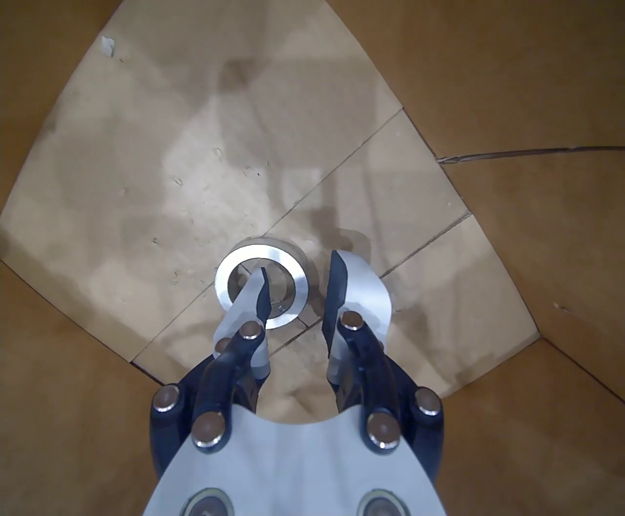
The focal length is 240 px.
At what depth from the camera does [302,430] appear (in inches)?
2.51

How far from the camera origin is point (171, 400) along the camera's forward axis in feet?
0.239

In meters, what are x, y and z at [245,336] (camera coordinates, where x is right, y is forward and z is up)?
(-0.024, 0.092, -0.031)

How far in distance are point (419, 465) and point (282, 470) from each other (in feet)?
0.113

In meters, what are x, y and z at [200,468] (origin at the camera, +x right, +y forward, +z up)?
(-0.026, 0.056, -0.051)

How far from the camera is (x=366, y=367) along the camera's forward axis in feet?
0.266

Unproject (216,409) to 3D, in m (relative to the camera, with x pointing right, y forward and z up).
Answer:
(-0.026, 0.067, -0.043)

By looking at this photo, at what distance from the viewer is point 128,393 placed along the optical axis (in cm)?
22.2

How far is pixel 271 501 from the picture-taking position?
0.170 feet

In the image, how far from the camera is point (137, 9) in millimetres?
148

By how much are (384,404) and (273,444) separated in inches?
1.31

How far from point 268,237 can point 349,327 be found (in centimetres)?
12.6

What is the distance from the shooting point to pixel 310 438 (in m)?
0.062

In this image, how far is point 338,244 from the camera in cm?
20.4

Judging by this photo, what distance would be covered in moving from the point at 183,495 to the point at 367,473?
0.143ft

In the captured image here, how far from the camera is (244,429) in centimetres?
6.4
